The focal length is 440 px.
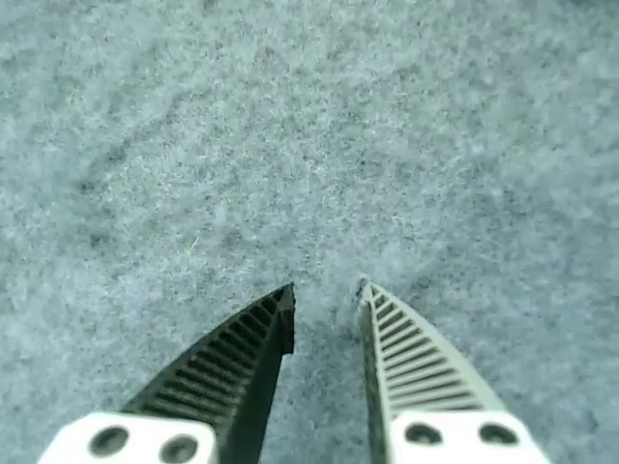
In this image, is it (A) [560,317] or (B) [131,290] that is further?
(B) [131,290]

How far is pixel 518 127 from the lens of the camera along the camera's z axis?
0.400 ft

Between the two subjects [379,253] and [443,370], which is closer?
[443,370]

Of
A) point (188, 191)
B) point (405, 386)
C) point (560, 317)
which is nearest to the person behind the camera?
point (405, 386)

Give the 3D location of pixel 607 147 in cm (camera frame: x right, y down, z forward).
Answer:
(8.0, -2.3, 11.8)

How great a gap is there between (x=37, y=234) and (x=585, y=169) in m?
0.169

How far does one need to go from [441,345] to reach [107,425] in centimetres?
6.8

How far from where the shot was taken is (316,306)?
0.428 ft

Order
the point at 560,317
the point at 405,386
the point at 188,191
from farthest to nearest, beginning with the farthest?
the point at 188,191, the point at 560,317, the point at 405,386

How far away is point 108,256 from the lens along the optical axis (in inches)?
5.60

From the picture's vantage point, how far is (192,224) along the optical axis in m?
0.138

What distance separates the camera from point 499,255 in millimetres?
121

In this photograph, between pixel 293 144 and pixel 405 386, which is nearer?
pixel 405 386

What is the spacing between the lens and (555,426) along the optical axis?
11.7 centimetres

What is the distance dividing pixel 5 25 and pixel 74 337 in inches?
4.41

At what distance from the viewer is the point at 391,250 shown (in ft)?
0.415

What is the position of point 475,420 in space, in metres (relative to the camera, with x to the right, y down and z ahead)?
(0.028, 0.032, 0.075)

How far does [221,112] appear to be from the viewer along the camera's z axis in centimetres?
13.8

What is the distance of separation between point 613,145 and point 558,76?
2.4 centimetres

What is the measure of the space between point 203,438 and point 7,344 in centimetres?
11.2

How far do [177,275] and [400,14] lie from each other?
0.104 metres

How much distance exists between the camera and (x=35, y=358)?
145mm

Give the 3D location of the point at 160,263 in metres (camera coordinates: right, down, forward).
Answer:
(-0.048, 0.010, 0.140)
